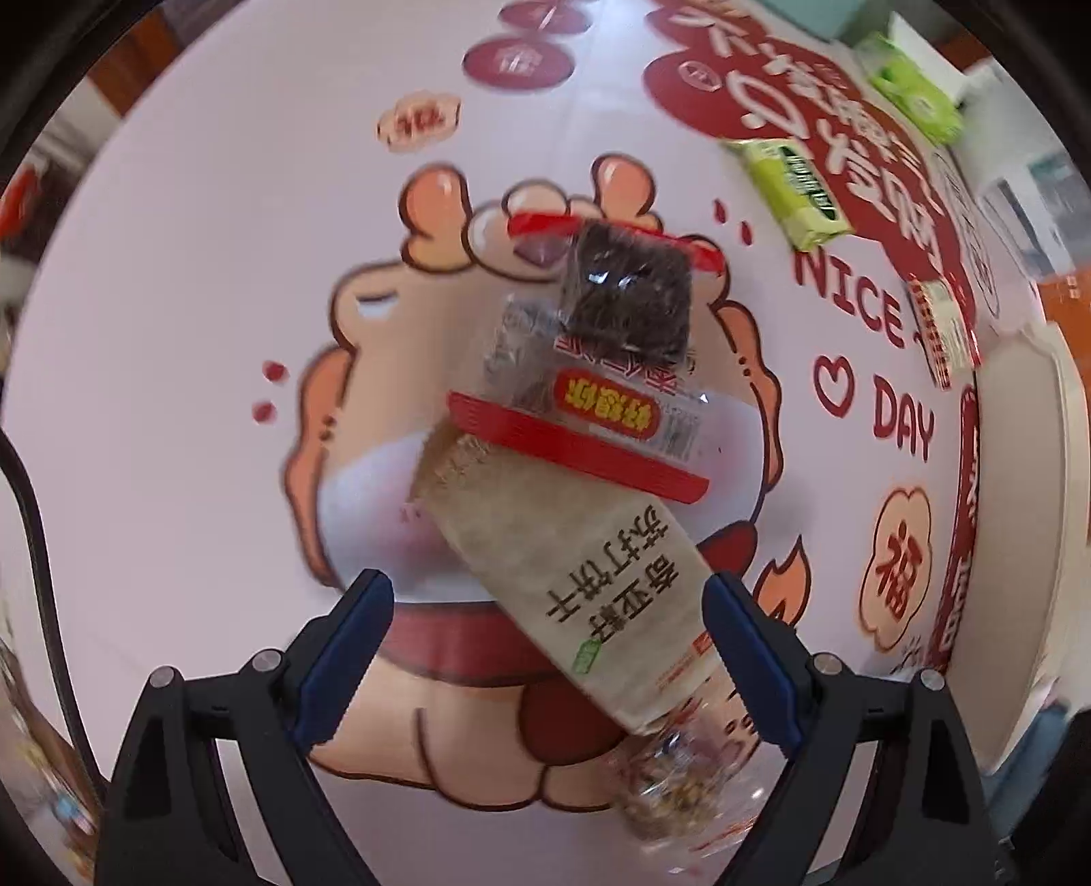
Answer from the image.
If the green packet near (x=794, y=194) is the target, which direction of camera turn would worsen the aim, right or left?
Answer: left
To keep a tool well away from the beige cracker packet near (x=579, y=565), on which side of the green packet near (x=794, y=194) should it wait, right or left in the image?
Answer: right
